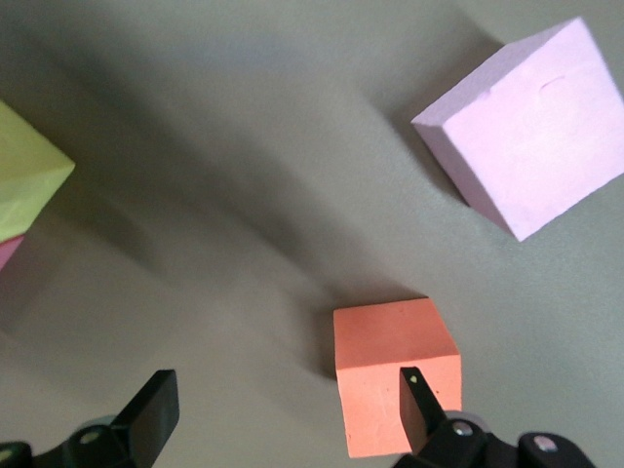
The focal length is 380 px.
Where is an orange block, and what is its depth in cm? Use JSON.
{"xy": [382, 338], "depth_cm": 20.6}
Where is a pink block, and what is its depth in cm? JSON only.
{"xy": [525, 136], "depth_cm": 15.2}
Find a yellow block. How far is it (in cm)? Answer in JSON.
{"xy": [35, 168], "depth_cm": 18.5}
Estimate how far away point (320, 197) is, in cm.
21.8
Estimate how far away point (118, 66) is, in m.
0.197
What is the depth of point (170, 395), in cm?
14.1
